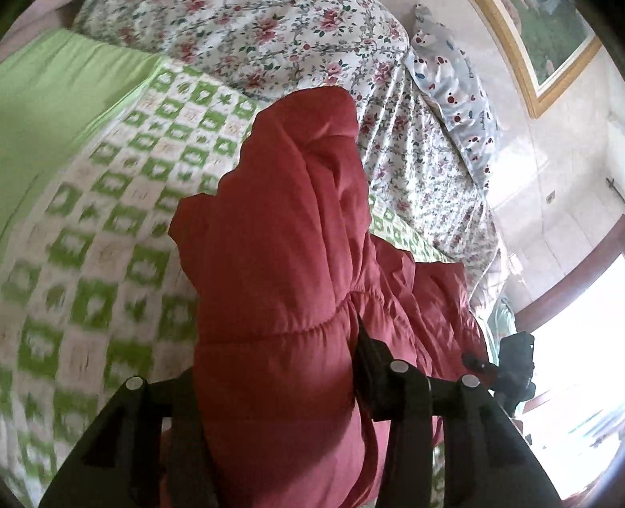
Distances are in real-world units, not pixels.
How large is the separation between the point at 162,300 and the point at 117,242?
0.071m

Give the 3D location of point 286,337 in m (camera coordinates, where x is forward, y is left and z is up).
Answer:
(0.074, 0.008, -0.026)

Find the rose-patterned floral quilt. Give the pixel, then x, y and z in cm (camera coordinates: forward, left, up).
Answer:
[314,46], at (31.3, -0.8, 35.4)

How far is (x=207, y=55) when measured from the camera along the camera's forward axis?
11.67 inches

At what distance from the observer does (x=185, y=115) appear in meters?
0.317

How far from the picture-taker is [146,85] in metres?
0.260

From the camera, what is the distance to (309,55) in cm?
32.4

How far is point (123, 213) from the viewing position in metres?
0.194

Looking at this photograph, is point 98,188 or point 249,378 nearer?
point 249,378

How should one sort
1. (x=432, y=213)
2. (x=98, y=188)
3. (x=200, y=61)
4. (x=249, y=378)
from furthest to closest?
(x=432, y=213)
(x=200, y=61)
(x=98, y=188)
(x=249, y=378)

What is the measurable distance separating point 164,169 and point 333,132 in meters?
0.236

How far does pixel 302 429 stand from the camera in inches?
2.46

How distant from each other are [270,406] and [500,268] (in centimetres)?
141.8

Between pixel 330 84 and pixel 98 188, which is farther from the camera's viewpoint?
pixel 330 84

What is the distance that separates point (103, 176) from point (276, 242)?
25.4 centimetres

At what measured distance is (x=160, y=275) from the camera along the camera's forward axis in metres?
0.198

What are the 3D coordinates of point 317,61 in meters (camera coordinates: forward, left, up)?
(0.333, -0.012, 0.333)

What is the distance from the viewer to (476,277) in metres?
0.894
